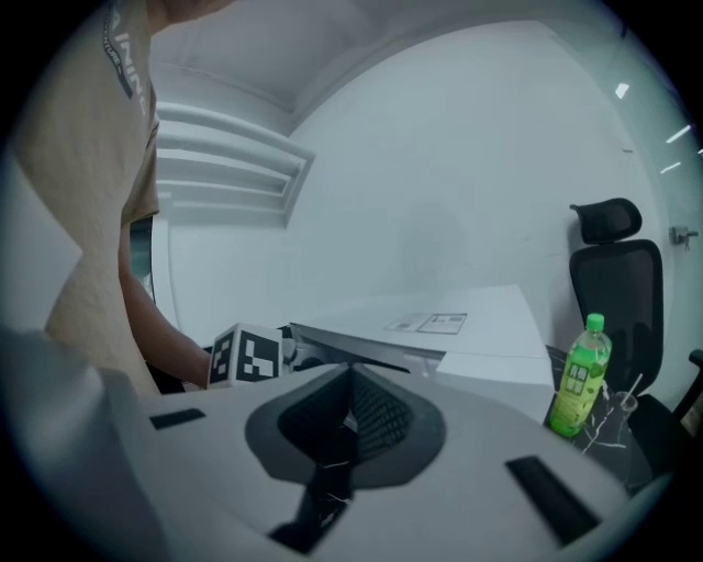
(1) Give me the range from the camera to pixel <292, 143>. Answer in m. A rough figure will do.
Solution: 0.92 metres
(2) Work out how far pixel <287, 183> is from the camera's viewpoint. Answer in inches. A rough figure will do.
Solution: 52 inches
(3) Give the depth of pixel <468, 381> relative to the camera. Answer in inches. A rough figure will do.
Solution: 3 inches
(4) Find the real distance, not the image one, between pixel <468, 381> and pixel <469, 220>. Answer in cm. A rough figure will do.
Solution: 73 centimetres
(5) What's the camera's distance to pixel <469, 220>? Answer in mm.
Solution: 594 millimetres
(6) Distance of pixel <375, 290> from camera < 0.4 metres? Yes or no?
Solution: no
